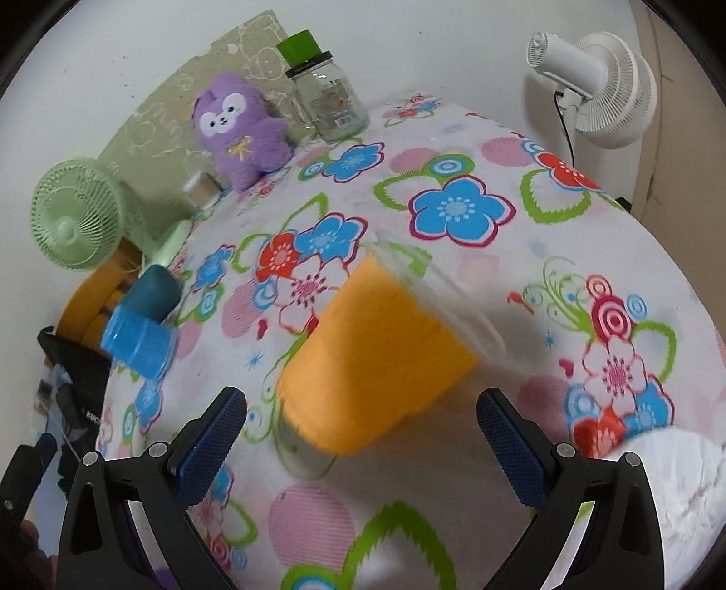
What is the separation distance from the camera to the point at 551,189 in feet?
0.540

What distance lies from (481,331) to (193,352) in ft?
0.840

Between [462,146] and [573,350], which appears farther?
[462,146]

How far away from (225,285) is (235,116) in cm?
29.5

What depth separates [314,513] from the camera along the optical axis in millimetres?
122

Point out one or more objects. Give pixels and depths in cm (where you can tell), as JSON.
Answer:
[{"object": "orange cup", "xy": [372, 363], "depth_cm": 9.4}, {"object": "white fan", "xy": [599, 86]}, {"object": "flowered tablecloth", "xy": [454, 213], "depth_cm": 19.2}]

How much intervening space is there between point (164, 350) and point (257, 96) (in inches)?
16.19

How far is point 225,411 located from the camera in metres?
0.090

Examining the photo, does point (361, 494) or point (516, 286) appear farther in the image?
point (516, 286)

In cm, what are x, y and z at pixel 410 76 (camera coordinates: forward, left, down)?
(39.7, -9.8, -46.2)

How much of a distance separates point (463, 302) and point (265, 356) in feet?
0.465

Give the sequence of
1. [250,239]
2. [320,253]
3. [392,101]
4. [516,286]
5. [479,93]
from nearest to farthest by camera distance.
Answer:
1. [516,286]
2. [320,253]
3. [250,239]
4. [392,101]
5. [479,93]

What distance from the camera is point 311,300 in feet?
0.670

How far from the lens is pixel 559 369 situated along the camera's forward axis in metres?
0.110

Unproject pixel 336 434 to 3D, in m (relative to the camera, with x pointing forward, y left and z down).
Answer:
(0.100, 0.009, 0.048)

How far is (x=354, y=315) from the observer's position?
98 millimetres

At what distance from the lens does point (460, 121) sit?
0.887 feet

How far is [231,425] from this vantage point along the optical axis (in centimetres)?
9.4
